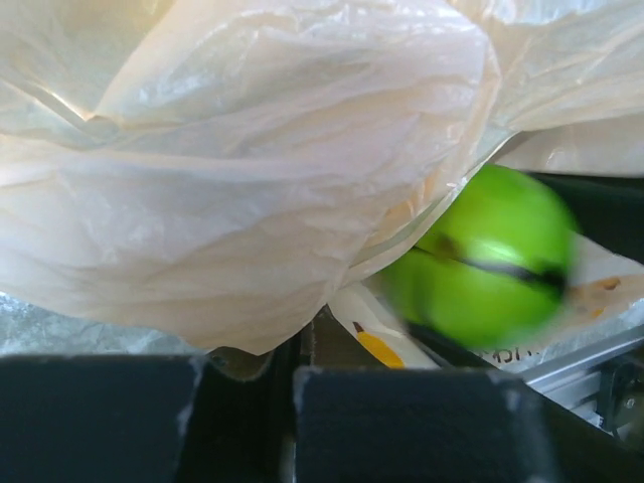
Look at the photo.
<question>Can you tell how far pixel 504,185 is from the camera? Roughly is fine.</question>
<answer>146 millimetres</answer>
<question>Depth to pixel 514,319, please. Roughly is fine.</question>
<answer>140 millimetres</answer>
<question>Is pixel 383,157 nearer the camera than pixel 52,332 is? Answer yes or no.</question>
<answer>yes</answer>
<question>distance from pixel 345,178 to pixel 504,185? Roughly is fine.</question>
<answer>71 millimetres</answer>
<question>camera to pixel 269,338 distance pls
Roughly is fine.</question>
<answer>92 millimetres</answer>
<question>How much distance separates the camera from pixel 319,247? Roughly is fine.</question>
<answer>111 millimetres</answer>
